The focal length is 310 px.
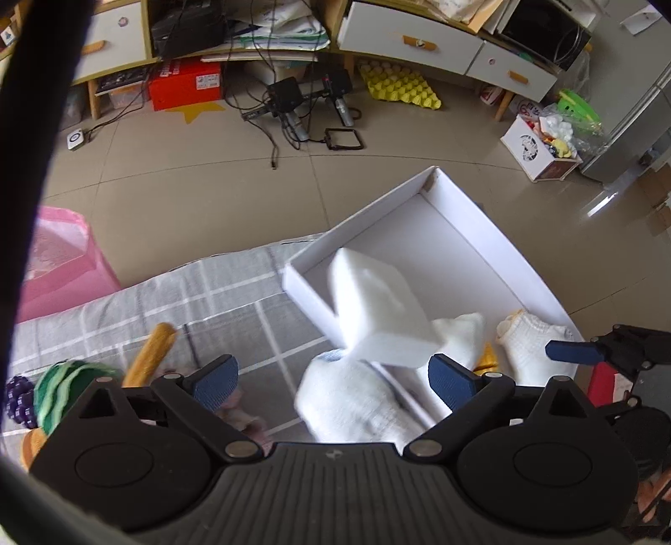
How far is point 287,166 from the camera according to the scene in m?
0.789

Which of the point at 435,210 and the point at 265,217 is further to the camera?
the point at 265,217

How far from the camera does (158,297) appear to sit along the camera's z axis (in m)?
0.237

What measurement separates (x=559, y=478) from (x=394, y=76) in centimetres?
150.9

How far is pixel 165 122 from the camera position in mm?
772

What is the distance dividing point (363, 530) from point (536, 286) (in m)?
0.372

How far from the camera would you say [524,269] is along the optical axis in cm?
32.7

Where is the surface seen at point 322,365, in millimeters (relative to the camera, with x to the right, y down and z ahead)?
(-13, 65, 233)

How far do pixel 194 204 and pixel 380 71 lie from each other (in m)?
1.057

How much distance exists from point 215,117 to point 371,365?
91.4cm

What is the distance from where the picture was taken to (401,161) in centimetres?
90.2

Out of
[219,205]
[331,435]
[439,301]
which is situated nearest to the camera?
[331,435]

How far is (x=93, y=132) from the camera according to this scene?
70.7 centimetres

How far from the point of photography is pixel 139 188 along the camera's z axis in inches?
26.18

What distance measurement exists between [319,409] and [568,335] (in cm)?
27.3

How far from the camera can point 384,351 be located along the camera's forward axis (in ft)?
0.746

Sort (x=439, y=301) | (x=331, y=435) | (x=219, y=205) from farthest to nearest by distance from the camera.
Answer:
(x=219, y=205) → (x=439, y=301) → (x=331, y=435)

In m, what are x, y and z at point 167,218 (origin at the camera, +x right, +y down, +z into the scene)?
(-0.405, -0.148, 0.649)

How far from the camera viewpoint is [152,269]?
0.591 m

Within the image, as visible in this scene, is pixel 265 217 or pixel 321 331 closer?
pixel 321 331

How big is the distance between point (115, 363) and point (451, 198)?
15.54 inches

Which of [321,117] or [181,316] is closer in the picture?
[181,316]

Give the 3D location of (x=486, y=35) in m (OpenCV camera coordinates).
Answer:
(0.610, -1.012, 0.873)
